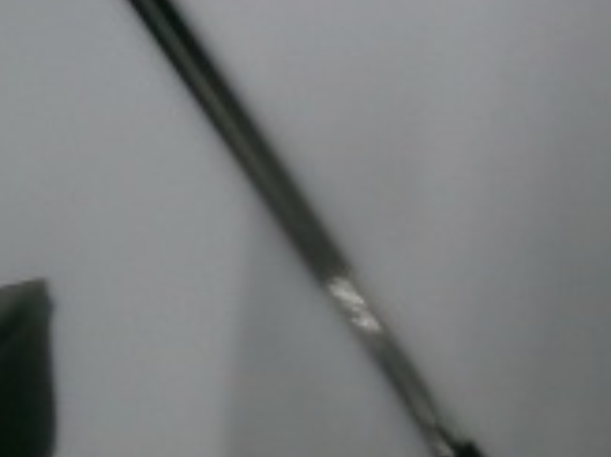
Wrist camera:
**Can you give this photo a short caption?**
A thin, dark, shiny rod lies diagonally across a plain pale grey surface.

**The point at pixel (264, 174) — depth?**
164mm

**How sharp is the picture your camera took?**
It is blurry and low in detail, with soft edges throughout.

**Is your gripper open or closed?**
Can't tell from this view

